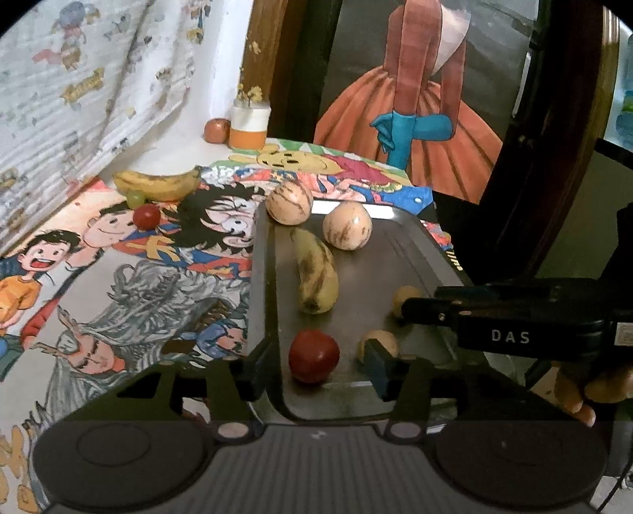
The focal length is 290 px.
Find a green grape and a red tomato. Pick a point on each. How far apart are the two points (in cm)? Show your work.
Green grape: at (135, 199), depth ≈ 29.5 cm
Red tomato: at (313, 356), depth ≈ 16.4 cm
Difference in the image plane ≈ 25.8 cm
Depth difference = 29.5 - 16.4 = 13.1 cm
Total distance = sqrt(difference in the image plane^2 + depth difference^2) = sqrt(25.8^2 + 13.1^2) = 28.9 cm
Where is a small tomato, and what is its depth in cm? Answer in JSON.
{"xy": [146, 216], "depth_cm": 26.2}
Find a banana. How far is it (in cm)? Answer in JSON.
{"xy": [317, 273], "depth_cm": 21.9}
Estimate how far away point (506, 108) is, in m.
0.68
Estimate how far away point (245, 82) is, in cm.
55.0
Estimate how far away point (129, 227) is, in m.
0.27
